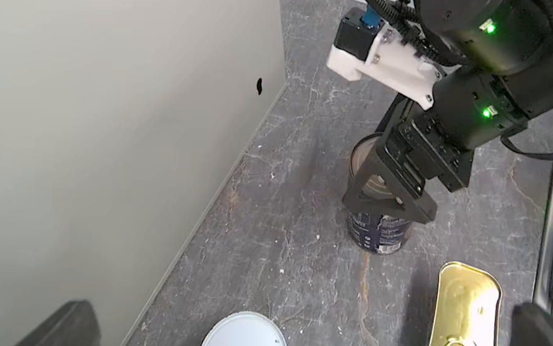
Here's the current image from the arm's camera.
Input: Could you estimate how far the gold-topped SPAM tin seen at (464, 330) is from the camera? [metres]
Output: 0.376 m
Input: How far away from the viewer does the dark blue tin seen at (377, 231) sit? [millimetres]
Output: 432 mm
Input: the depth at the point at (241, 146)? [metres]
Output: 0.538 m
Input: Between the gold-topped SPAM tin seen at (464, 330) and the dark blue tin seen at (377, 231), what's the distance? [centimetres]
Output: 10.7 cm
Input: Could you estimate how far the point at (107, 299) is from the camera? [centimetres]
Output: 39.0 cm
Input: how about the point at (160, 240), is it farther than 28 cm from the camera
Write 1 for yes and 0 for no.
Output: 1
